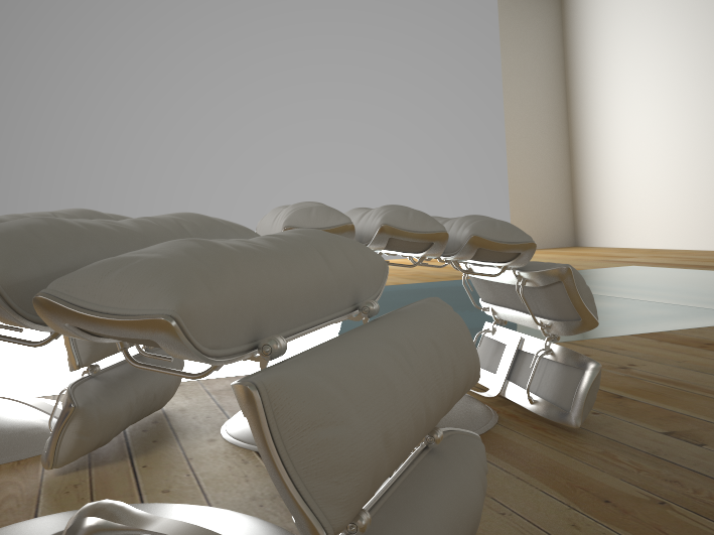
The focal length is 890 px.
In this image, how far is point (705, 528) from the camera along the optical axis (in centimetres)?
114

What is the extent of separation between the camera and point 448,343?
96 centimetres

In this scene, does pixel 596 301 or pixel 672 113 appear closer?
pixel 596 301

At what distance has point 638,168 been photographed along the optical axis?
737cm

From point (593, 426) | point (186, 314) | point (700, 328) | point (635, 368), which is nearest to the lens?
point (186, 314)

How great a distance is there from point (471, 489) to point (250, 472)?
0.57 meters

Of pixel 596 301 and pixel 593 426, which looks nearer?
pixel 593 426

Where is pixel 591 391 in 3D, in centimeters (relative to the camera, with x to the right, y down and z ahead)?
(41, 22, 161)

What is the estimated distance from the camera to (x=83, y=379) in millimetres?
1598

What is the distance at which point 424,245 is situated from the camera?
5.12ft

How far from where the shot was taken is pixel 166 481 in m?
1.45

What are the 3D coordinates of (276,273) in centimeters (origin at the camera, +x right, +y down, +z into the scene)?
(-7, 1, 83)

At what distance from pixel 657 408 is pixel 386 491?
3.50 ft

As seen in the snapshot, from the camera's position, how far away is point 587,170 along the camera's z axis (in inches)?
319

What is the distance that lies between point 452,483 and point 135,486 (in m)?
0.66

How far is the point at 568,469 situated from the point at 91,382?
83 cm

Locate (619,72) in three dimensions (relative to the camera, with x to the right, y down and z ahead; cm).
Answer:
(222, -165, 750)

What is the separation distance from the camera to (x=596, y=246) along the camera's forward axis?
807 cm

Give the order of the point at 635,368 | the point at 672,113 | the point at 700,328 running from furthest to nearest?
the point at 672,113 > the point at 700,328 > the point at 635,368

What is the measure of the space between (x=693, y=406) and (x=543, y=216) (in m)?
6.63

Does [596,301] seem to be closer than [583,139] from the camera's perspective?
Yes

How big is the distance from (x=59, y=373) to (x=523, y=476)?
1635 mm

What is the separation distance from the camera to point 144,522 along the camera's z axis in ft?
3.20
